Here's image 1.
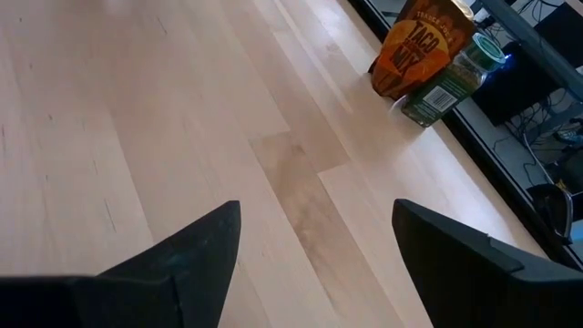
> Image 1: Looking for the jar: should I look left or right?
right
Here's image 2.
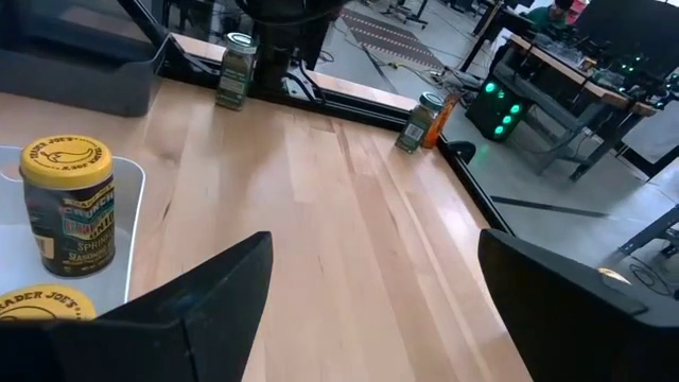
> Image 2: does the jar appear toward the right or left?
left
